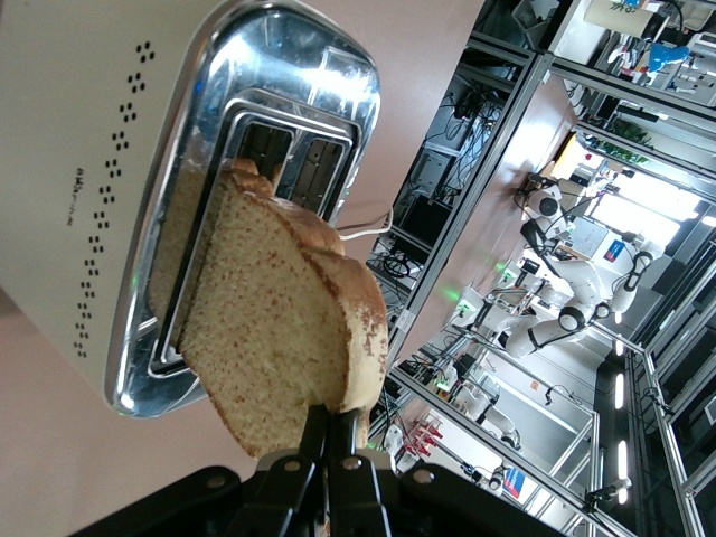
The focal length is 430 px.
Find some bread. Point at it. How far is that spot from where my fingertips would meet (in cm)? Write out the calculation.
Where the fingertips would meet: pixel (332, 427), depth ≈ 16.4 cm
Bread: pixel (284, 335), depth ≈ 16.5 cm
Forward = object depth - fingertip depth = 16.5 - 16.4 = 0.1 cm
Right of the fingertips ≈ -1.8 cm
Down from the fingertips ≈ -3.5 cm
Straight-line distance = √(forward² + right² + down²) = √(0.1² + (-1.8)² + (-3.5)²) = 3.9 cm
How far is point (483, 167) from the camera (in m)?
1.359
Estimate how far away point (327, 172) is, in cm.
28.4
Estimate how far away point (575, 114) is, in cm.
202.0
